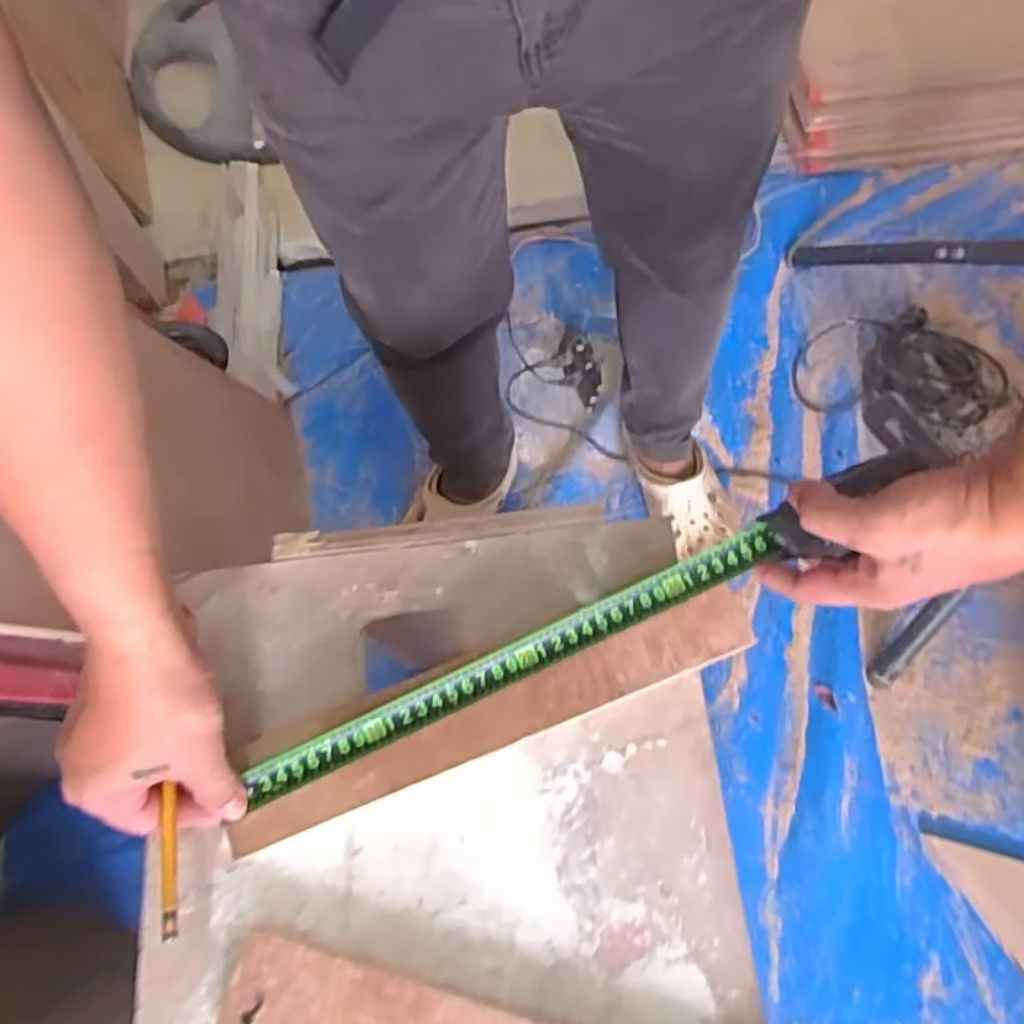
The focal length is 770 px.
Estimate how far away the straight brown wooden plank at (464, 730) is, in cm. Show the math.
Endpoints: (231, 850), (747, 610)
Physical span ≈ 33.8 cm
Apparent span = sqrt((747 - 231)^2 + (850 - 610)^2) = 569 px
Distance from the camera = focal length * physical span / apparent span = 770 * 33.8 / 569 = 45.7 cm
